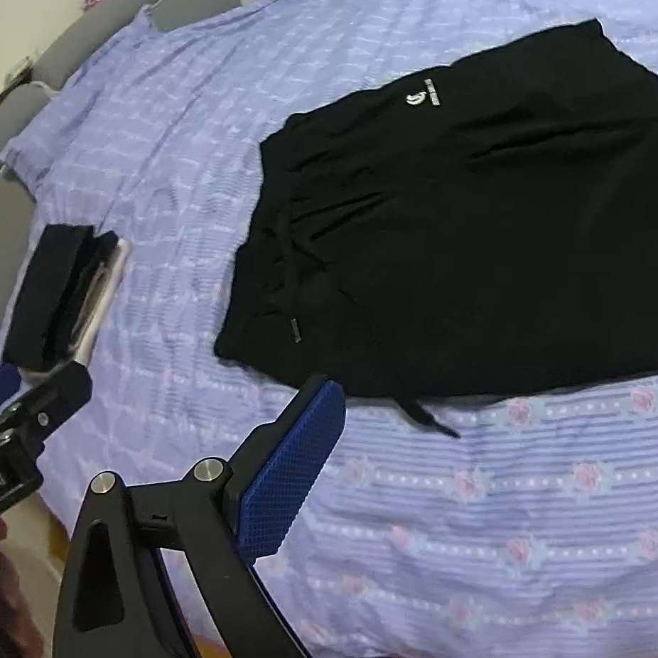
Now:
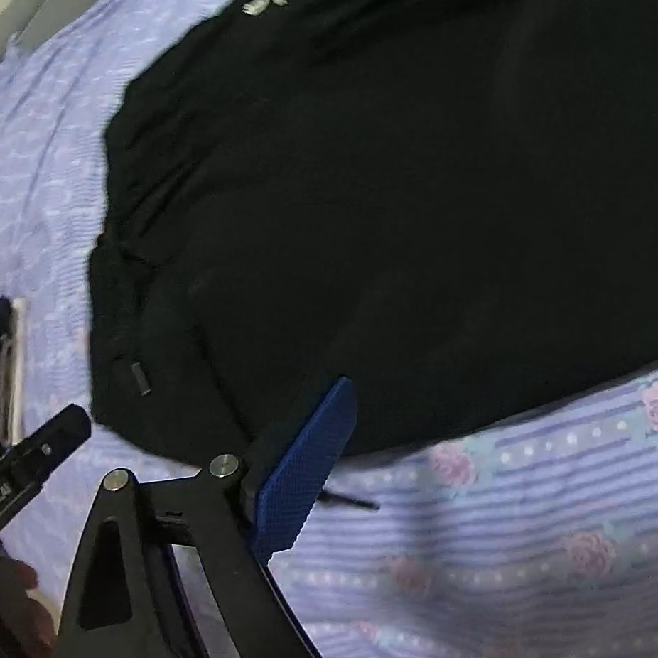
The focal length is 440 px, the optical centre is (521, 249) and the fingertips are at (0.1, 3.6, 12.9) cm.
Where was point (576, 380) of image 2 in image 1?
[594, 374]
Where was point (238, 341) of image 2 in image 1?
[394, 321]
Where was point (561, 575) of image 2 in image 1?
[567, 489]
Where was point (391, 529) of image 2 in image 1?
[464, 451]
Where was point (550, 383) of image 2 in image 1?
[580, 372]
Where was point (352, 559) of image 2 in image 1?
[429, 466]
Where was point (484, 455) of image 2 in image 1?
[538, 408]
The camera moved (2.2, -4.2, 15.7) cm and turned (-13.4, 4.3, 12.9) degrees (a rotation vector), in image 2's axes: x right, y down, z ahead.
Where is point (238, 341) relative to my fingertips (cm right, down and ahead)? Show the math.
Same point in image 1: (394, 321)
Lens distortion: too large to triangulate
Depth ≈ 18.6 cm
Right of the camera ≈ -14.4 cm
Down from the camera ≈ 4.7 cm
Offset = (right, down, depth) - fingertips = (-14.4, 4.7, 18.6) - (0.1, 3.6, 12.9) = (-14.5, 1.1, 5.7) cm
If I closed now, would that point be between the fingertips? no
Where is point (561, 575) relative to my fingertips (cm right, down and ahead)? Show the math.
Same point in image 1: (567, 489)
Lens distortion: too large to triangulate
Depth ≈ 13.6 cm
Right of the camera ≈ 1.5 cm
Down from the camera ≈ 12.7 cm
Offset = (right, down, depth) - fingertips = (1.5, 12.7, 13.6) - (0.1, 3.6, 12.9) = (1.4, 9.1, 0.7) cm
If I closed now, would that point be between the fingertips? no
